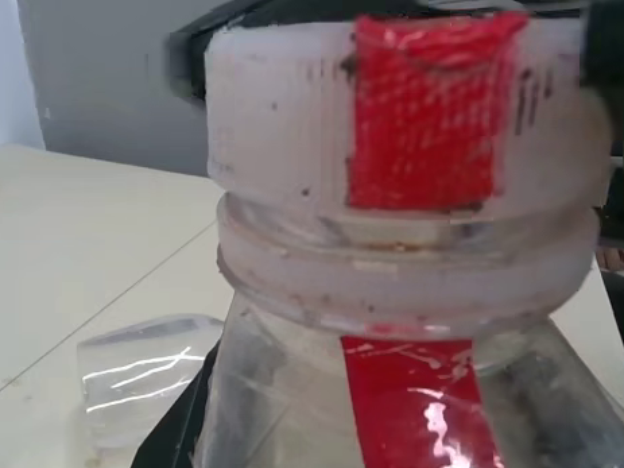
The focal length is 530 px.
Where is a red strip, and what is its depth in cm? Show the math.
Location: (433, 78)
Endpoints: (357, 107), (506, 113)
Apparent span = √((506 − 357)² + (113 − 107)²) = 149 px
Real span ≈ 1.7 cm
Distance from the camera = focal length × real span / apparent span = 530 × 1.7 / 149 = 6.0 cm
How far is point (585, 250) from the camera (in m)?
0.069
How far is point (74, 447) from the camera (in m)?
0.289
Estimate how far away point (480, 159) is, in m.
0.061
